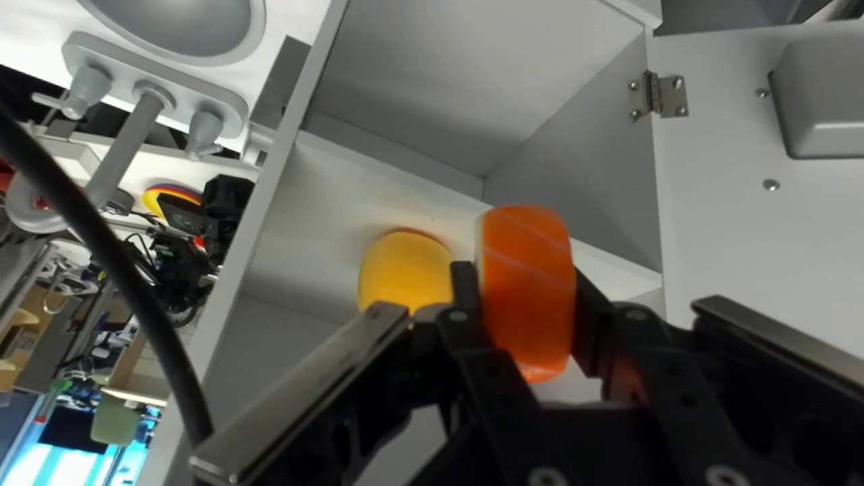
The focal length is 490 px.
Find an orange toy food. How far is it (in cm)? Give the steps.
Position in the image: (526, 271)
Opposite edges: (518, 205), (539, 381)
Apparent size = √((539 - 518)² + (381 - 205)²) = 177 px
Physical size ≈ 5.7 cm
Depth = focal length · physical size / apparent size = 490 · 5.7 / 177 = 15.8 cm
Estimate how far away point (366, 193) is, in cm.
27.7
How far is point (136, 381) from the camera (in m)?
1.794
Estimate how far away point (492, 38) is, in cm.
46.7
